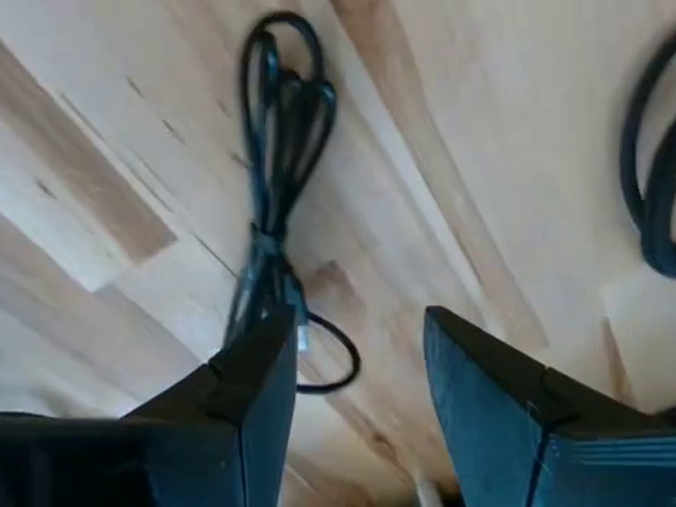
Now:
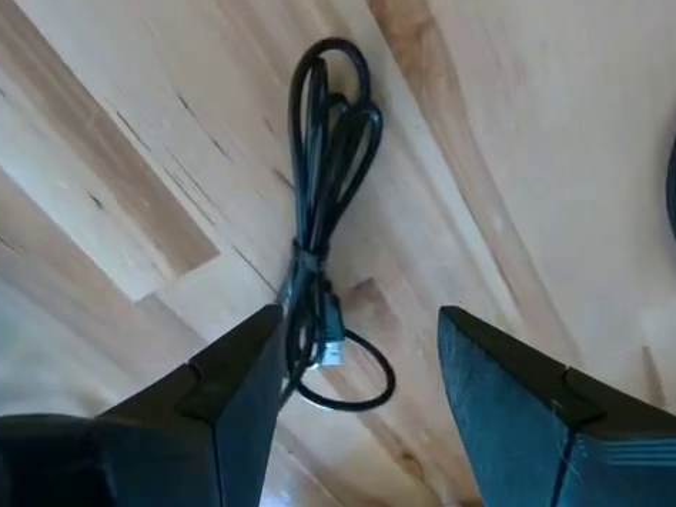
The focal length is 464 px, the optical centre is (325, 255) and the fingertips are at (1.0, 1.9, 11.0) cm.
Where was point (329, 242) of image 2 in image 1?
[287, 223]
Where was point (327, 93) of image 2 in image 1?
[278, 69]
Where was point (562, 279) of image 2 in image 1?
[523, 254]
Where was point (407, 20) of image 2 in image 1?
out of view
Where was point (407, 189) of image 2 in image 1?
[364, 167]
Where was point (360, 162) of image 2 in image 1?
[316, 141]
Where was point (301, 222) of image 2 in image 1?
[258, 203]
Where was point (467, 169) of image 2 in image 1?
[424, 146]
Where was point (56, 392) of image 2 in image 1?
[16, 388]
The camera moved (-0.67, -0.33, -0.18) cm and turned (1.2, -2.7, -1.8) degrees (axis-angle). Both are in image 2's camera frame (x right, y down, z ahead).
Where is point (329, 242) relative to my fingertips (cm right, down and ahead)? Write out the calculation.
Same point in image 1: (287, 223)
Lens distortion: small
Corrected for the turn = (287, 223) rotated by (-1.2, 2.7, 1.8) degrees = (310, 232)
Shift in x = 310 - 329 = -19 px
Pixels from centre = 310 - 325 = -15 px
Depth = (focal length * move right - pixels from centre * move ahead) / shift = (464 * (-0.67) - (-15) * (-0.18)) / (-19) = (-310.88 - 2.7) / (-19) = -313.58 / (-19) = 16.5 cm
Right of the camera = (x - centre x) * depth / focal length = (329 - 325) * 16.5 / 464 = 0.1 cm
Down from the camera = (y - centre y) * depth / focal length = (242 - 255) * 16.5 / 464 = -0.5 cm
Offset = (right, down, depth) - fingertips = (0.1, -0.5, 16.5) - (1.0, 1.9, 11.0) = (-0.9, -2.4, 5.5) cm
Would the fingertips close on that exact spot? no
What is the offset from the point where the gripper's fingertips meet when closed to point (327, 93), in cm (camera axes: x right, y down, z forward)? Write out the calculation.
Same point in image 1: (278, 69)
Lens distortion: small
Corrected for the turn = (278, 69) rotated by (-1.2, 2.7, 1.8) degrees = (306, 80)
Shift in x = 306 - 327 = -21 px
Pixels from centre = 306 - 325 = -19 px
Depth = (focal length * move right - pixels from centre * move ahead) / shift = (464 * (-0.67) - (-19) * (-0.18)) / (-21) = (-310.88 - 3.42) / (-21) = -314.3 / (-21) = 15.0 cm
Right of the camera = (x - centre x) * depth / focal length = (327 - 325) * 15.0 / 464 = 0.1 cm
Down from the camera = (y - centre y) * depth / focal length = (93 - 255) * 15.0 / 464 = -5.2 cm
Offset = (right, down, depth) - fingertips = (0.1, -5.2, 15.0) - (1.0, 1.9, 11.0) = (-0.9, -7.1, 4.0) cm
Would the fingertips close on that exact spot? no
